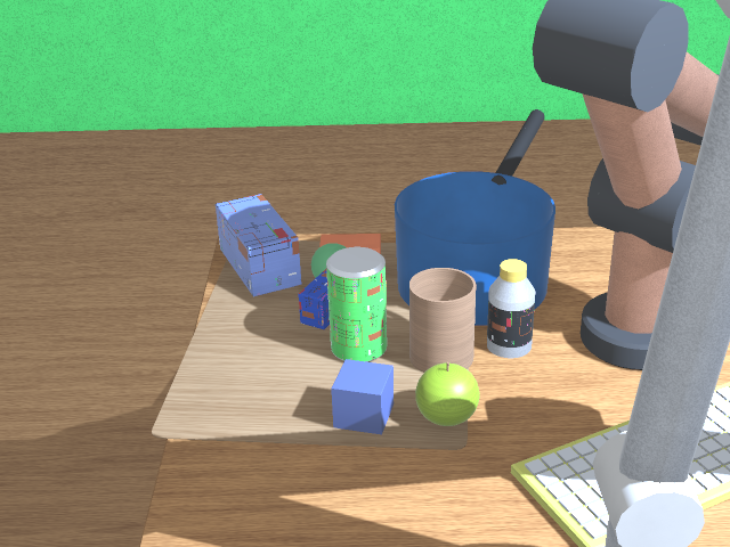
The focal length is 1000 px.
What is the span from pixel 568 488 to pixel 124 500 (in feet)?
5.268

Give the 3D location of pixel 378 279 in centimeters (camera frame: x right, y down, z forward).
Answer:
(1.5, 0.7, 111.1)

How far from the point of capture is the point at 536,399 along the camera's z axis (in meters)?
1.095

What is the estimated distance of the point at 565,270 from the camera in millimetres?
1330

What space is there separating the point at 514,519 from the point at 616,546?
16.3 centimetres

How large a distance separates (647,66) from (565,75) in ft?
0.248

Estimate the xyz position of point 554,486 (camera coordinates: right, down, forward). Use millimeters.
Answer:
(181, 203, 953)

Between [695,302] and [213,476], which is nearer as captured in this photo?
[695,302]

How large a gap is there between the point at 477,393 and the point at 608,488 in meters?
0.282

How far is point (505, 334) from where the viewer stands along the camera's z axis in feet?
3.763

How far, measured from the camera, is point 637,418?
2.409 feet

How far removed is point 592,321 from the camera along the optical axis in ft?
3.805

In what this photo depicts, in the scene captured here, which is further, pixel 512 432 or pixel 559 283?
pixel 559 283

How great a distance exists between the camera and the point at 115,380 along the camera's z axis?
274.2cm

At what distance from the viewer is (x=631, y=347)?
3.671 feet

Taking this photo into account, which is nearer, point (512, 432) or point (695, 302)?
point (695, 302)

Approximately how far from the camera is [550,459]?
38.77 inches
